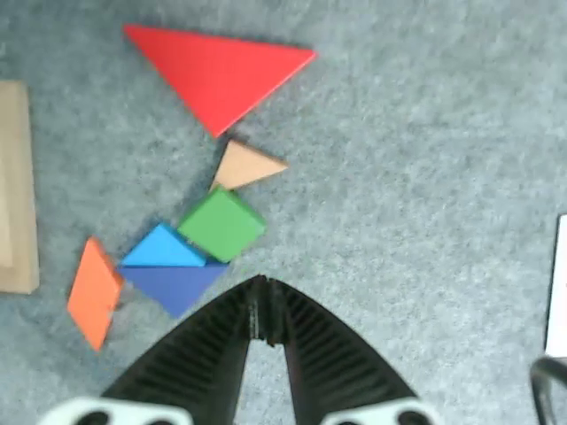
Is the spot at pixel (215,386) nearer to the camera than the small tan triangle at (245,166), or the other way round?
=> The spot at pixel (215,386).
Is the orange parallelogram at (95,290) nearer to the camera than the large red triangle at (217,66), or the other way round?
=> The large red triangle.
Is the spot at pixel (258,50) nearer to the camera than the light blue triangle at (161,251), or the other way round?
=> The spot at pixel (258,50).
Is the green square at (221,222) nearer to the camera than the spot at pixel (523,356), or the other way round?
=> The green square at (221,222).
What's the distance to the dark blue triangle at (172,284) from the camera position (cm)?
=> The camera is 23.5 cm from the dark blue triangle at (172,284).
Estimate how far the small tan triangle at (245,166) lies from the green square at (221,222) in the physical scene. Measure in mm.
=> That's roughly 34 mm.
